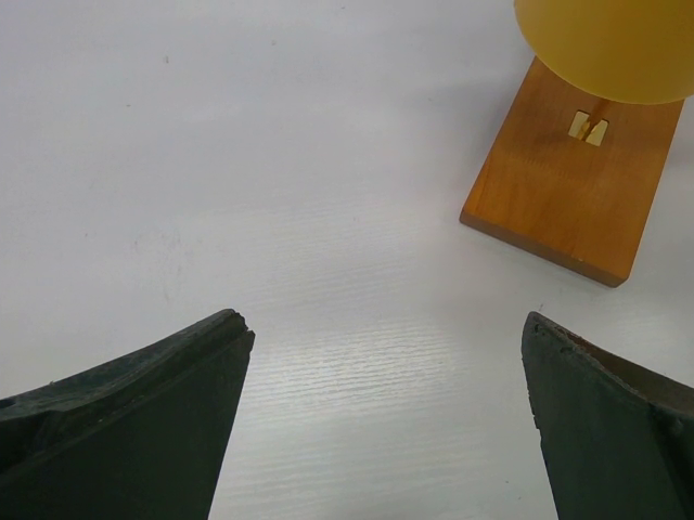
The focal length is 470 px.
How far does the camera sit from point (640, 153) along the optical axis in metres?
0.325

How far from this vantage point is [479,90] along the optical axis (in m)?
0.381

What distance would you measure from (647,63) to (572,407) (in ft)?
0.393

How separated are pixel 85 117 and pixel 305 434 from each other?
0.313m

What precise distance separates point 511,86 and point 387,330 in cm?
23.0

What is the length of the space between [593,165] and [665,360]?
5.70 inches

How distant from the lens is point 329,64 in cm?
40.5

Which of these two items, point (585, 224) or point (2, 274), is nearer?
point (585, 224)

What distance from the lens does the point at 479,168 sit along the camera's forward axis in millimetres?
355

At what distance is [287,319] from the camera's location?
33.0 cm

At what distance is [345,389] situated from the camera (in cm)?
30.9

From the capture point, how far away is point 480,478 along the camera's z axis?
0.280m

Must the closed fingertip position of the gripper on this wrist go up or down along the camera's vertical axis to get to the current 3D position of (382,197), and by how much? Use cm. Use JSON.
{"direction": "up", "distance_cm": 6.5}

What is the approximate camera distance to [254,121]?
0.391m

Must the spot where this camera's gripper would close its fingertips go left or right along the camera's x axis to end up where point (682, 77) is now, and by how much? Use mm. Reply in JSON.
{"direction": "right", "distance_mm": 104}

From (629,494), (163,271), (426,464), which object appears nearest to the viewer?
(629,494)

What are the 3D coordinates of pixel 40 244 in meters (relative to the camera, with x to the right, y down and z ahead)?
(-0.224, -0.011, 0.369)

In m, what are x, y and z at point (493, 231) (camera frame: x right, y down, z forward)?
(0.105, -0.020, 0.325)

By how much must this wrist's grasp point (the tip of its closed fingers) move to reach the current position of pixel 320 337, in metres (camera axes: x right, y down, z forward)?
(-0.029, 0.034, 0.174)

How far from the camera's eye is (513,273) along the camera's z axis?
32.4cm

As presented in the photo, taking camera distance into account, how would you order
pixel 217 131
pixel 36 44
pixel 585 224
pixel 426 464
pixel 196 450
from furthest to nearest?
pixel 36 44 > pixel 217 131 > pixel 585 224 > pixel 426 464 > pixel 196 450

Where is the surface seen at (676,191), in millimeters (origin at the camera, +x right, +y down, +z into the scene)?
(251, -53, 332)

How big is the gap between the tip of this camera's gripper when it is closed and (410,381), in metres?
0.171

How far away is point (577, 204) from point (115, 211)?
340 millimetres

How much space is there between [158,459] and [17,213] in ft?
1.175

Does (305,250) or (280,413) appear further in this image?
(305,250)

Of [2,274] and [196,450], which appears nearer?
[196,450]
